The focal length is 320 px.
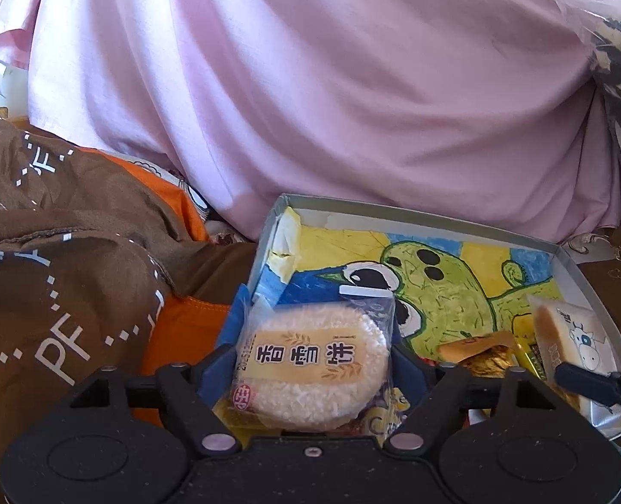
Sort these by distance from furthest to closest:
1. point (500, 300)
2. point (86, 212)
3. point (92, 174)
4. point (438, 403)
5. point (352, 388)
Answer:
point (500, 300)
point (92, 174)
point (86, 212)
point (352, 388)
point (438, 403)

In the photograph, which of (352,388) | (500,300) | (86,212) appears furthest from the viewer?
(500,300)

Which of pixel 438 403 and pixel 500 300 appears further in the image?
pixel 500 300

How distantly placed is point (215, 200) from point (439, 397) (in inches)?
11.15

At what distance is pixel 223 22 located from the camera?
255mm

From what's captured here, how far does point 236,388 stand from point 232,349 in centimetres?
1.7

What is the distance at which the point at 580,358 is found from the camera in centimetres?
17.1

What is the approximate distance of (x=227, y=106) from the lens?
0.964ft

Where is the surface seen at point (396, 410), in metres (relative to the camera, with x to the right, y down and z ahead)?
(0.044, 0.080, 0.146)

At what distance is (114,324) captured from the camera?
0.473 ft

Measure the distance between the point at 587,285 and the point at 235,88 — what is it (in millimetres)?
439

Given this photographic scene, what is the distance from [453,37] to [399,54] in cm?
9.0

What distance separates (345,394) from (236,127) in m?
0.273

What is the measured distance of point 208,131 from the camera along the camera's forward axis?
11.69 inches

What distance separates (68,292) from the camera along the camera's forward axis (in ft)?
0.450

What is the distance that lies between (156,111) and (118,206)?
0.421 ft

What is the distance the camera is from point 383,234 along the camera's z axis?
332 millimetres

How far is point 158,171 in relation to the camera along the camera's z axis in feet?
0.888

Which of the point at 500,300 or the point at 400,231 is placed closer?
the point at 500,300

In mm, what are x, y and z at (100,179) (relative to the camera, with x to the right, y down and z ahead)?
(-154, -56, 195)

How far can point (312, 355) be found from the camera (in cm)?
12.9

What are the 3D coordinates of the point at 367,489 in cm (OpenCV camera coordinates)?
(1.0, 4.2, 4.5)

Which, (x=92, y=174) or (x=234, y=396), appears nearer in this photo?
(x=234, y=396)
